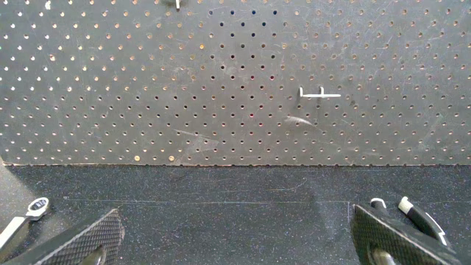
[request] In the direction the gripper is pointing, how far off is the perforated pegboard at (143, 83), in cm? Leave out the unit.
[reply] 23.6
[request] which way to nudge the arm for the wrench, left or right
[reply] left
[request] Looking at the gripper, is the perforated pegboard off to its left or its right?
[reply] left
[request] Forward distance along the tool axis, fingertips to the wrench, in cm? Leave out the unit.
[reply] 13.3
